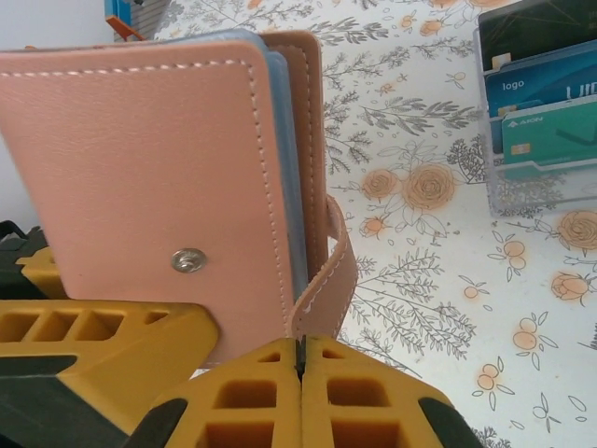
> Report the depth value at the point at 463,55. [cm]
The point at 463,55 appears at a camera distance of 32.0 cm.
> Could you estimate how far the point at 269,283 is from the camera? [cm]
The point at 269,283 appears at a camera distance of 10.3 cm.
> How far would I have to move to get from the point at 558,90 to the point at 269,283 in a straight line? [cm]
distance from the point at 558,90 to the point at 269,283 is roughly 23.5 cm
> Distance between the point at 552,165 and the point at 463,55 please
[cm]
Straight-line distance, the point at 552,165 to the point at 463,55: 14.8 cm.
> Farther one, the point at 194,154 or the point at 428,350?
Between the point at 194,154 and the point at 428,350, the more distant from the lens is the point at 428,350.
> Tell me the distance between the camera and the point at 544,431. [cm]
The point at 544,431 has a depth from the camera of 21.9 cm.
